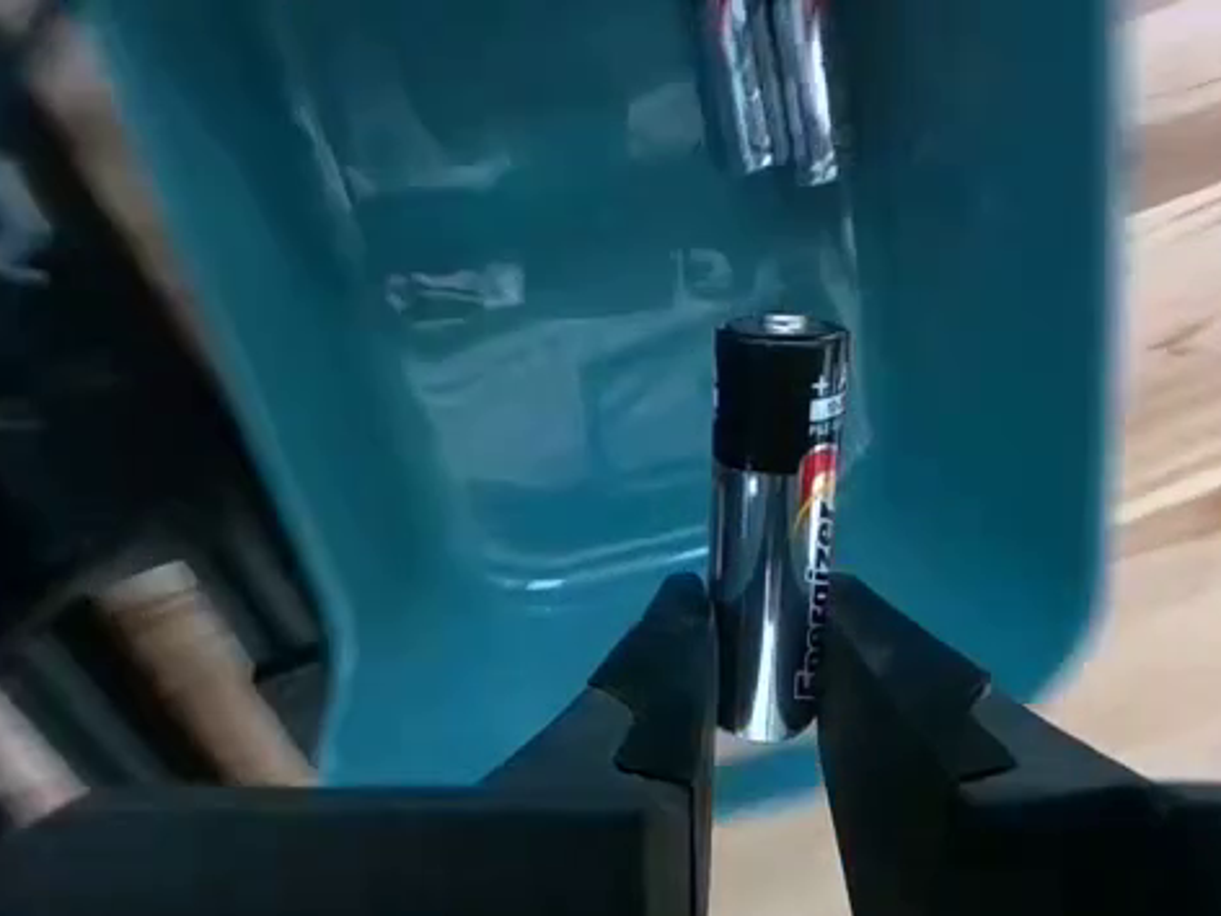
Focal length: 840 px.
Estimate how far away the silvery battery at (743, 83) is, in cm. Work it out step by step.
Physical size: about 1.5 cm
Endpoints: (707, 89), (774, 79)
Size in the image = sqrt((774 - 707)^2 + (89 - 79)^2) = 68 px
Distance = focal length * physical size / size in the image = 840 * 1.5 / 68 = 18.5 cm
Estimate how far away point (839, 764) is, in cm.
8.7
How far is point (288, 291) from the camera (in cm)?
17.2
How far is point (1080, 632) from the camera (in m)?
0.153
